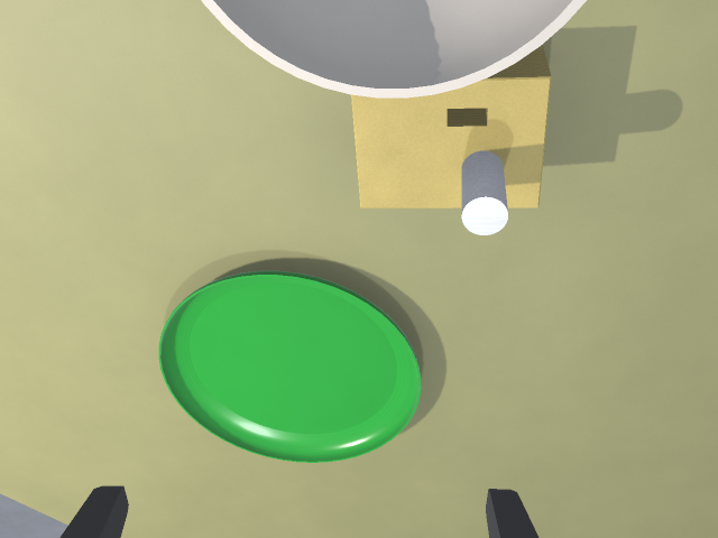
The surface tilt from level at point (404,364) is 23 degrees.
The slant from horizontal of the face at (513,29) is 79 degrees.
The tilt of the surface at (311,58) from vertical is 7 degrees.
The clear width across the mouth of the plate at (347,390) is 5in.
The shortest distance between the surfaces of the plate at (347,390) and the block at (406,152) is 2in.
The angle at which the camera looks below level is 52 degrees.
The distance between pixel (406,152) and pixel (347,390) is 6in.
